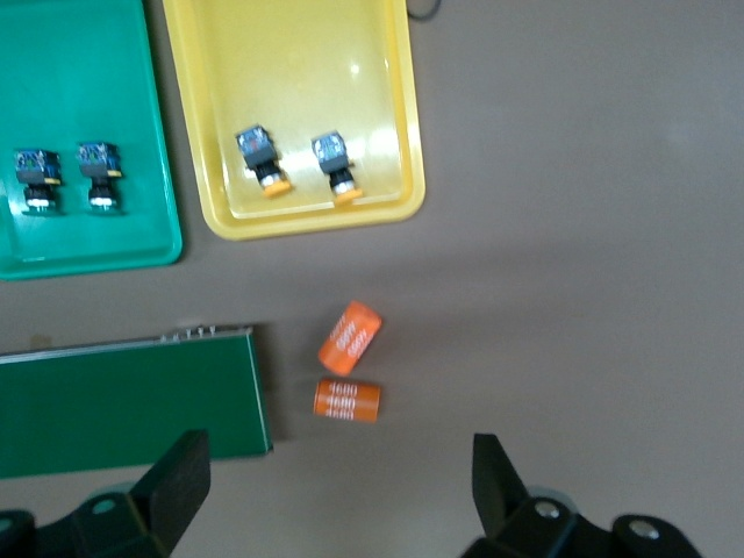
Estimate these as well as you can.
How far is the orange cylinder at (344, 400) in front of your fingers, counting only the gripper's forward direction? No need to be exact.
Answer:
39 centimeters.
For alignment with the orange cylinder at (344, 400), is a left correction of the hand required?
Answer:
Yep.
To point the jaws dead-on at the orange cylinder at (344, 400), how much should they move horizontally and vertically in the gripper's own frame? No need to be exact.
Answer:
2 centimeters left, 14 centimeters down.
